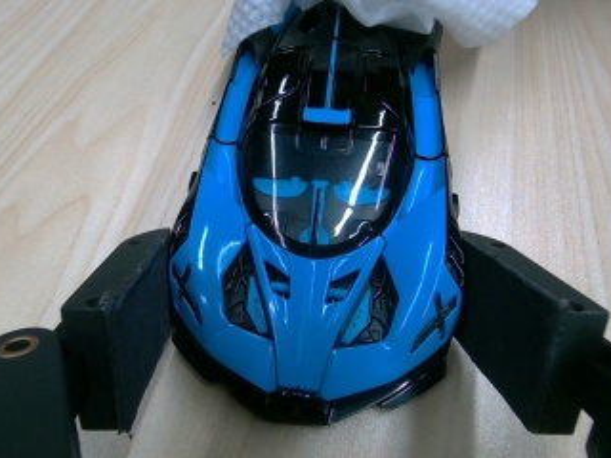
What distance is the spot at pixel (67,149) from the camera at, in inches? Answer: Around 5.5 in.
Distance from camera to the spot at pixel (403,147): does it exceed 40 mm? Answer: yes
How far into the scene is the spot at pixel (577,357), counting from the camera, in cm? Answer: Around 6.5 cm.
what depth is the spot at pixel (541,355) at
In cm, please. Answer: Close to 6.8 cm.
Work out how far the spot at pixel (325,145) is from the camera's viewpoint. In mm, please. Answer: It's 92 mm away.
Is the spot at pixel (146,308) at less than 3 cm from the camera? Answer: no
